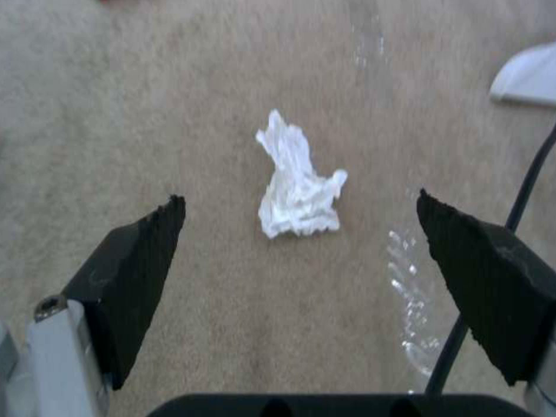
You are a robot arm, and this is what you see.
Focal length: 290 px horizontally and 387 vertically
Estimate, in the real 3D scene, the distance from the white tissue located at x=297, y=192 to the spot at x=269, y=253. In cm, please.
Approximately 5.6 centimetres.

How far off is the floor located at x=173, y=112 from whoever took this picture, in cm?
The camera is 35.6 centimetres from the floor located at x=173, y=112.

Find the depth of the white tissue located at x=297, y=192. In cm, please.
I'd estimate 30.2 centimetres.

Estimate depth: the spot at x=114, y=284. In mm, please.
75 millimetres, roughly.

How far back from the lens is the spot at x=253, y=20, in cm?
Depth: 43.3 centimetres.

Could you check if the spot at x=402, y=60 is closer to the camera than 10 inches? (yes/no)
No.

